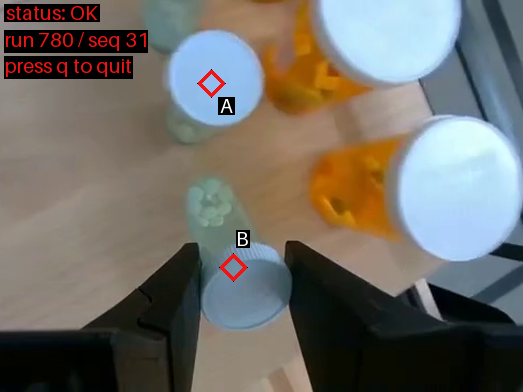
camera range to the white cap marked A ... 10cm
